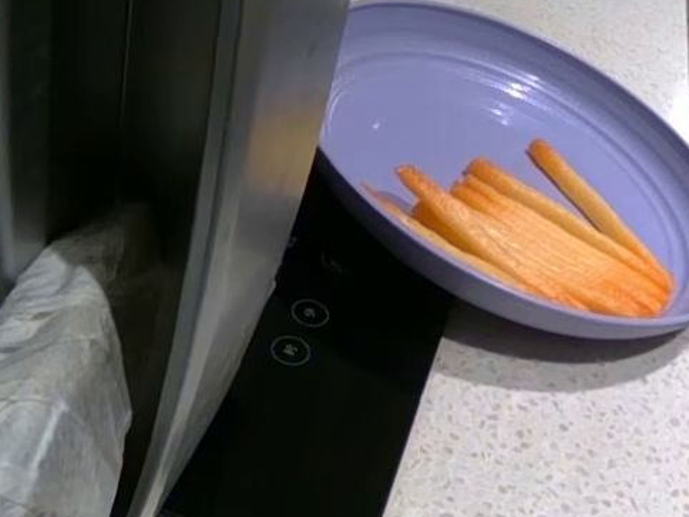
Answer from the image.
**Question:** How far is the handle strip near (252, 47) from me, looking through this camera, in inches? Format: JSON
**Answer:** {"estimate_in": 3.8}

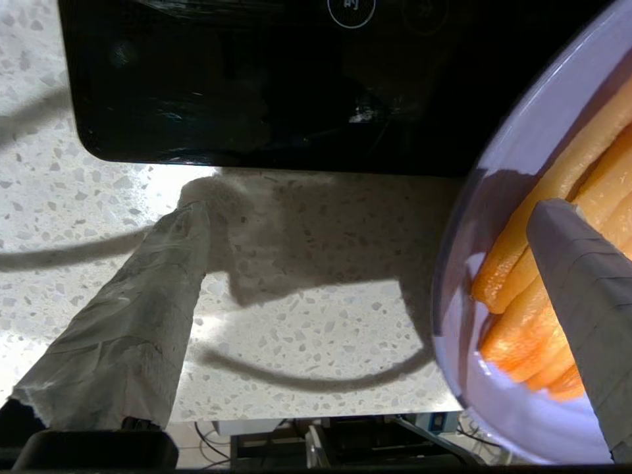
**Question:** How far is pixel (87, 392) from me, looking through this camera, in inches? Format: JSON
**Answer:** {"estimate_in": 2.6}

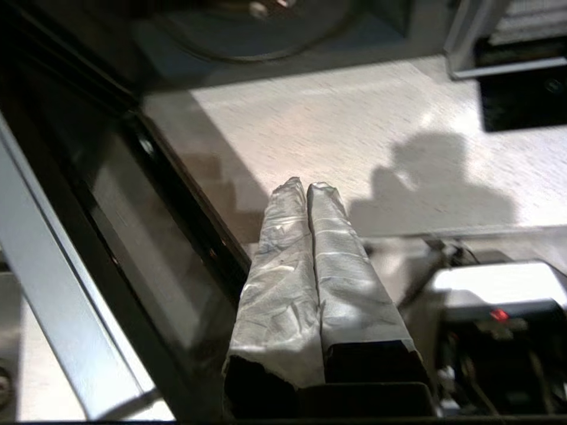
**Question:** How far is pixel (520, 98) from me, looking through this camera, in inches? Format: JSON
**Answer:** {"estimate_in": 16.5}

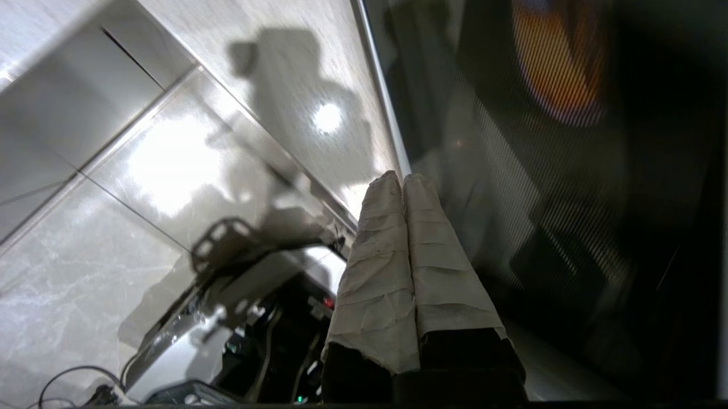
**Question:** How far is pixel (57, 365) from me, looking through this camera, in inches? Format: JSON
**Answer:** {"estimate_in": 43.2}

